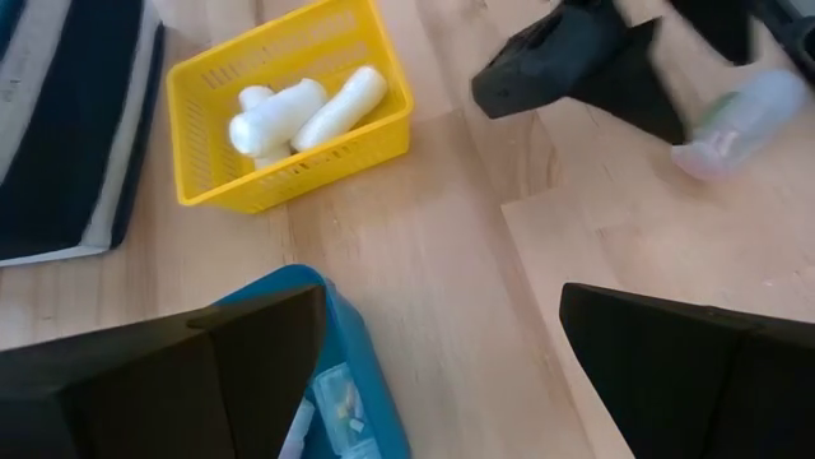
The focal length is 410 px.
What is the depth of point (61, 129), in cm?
26.5
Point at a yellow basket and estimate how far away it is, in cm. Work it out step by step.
Pixel: (326, 38)
Endpoints: (248, 32), (312, 189)
Span in the image = sqrt((312 - 248)^2 + (189 - 32)^2) = 170 px
Real span ≈ 11.4 cm
Depth = focal length * real span / span in the image = 410 * 11.4 / 170 = 27.5 cm
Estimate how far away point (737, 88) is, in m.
0.23
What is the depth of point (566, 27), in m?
0.16
